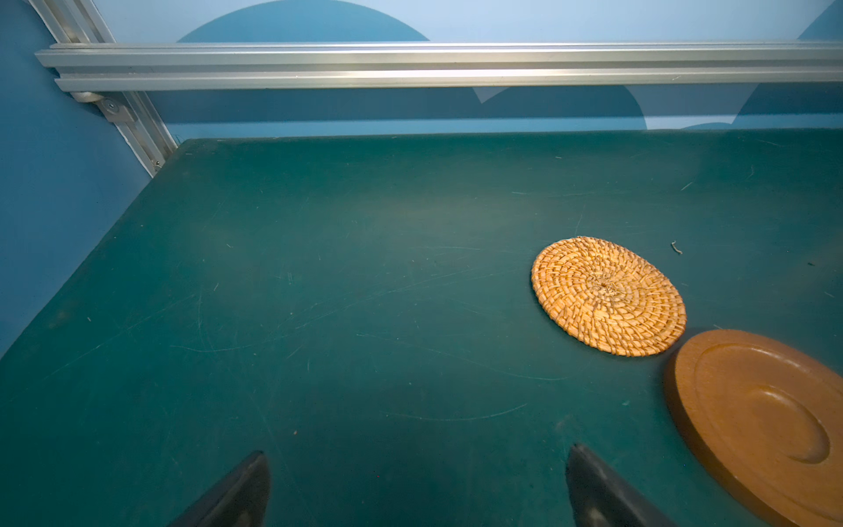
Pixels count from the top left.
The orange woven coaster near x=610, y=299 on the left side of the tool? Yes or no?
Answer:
No
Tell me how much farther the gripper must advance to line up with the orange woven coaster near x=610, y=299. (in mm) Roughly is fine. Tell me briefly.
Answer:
127 mm forward.
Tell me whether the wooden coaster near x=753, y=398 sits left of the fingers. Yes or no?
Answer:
No
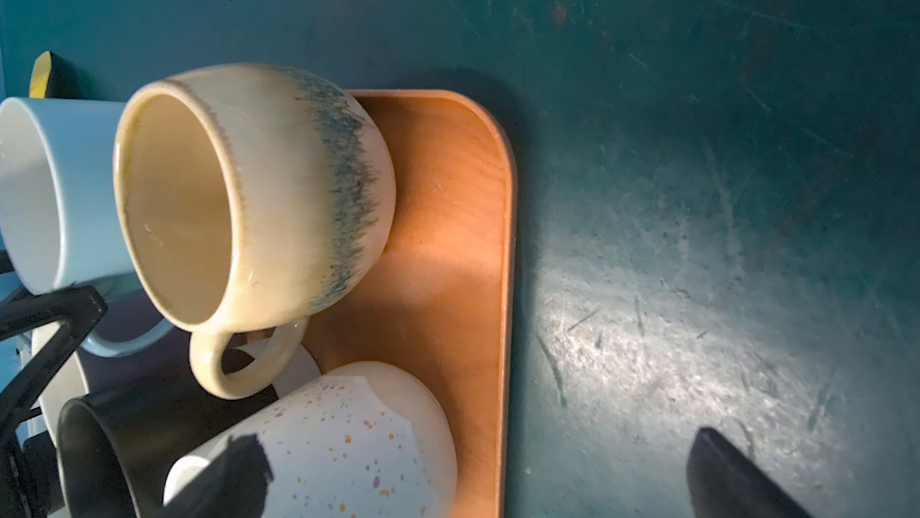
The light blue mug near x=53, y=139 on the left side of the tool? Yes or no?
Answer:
Yes
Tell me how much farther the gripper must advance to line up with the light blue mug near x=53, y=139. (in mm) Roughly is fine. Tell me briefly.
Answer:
112 mm forward.
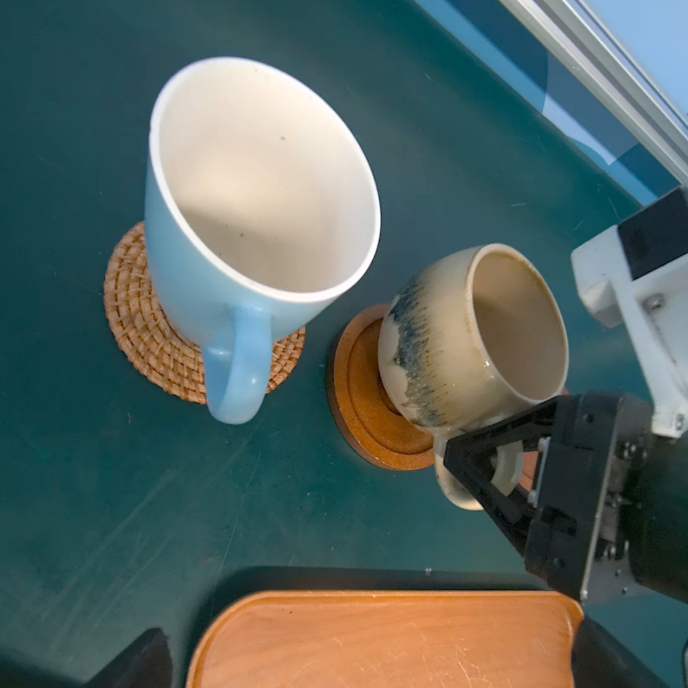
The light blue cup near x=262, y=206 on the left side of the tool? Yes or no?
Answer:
Yes
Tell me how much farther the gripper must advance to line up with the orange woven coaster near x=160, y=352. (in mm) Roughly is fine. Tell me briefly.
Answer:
140 mm forward.
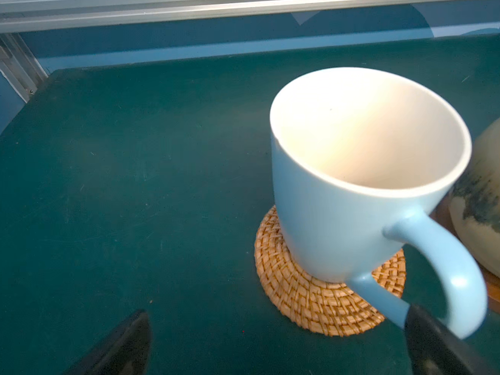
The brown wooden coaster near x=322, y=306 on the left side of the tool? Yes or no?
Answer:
No
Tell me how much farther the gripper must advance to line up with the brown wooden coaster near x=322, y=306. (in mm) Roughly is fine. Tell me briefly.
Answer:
45 mm forward.
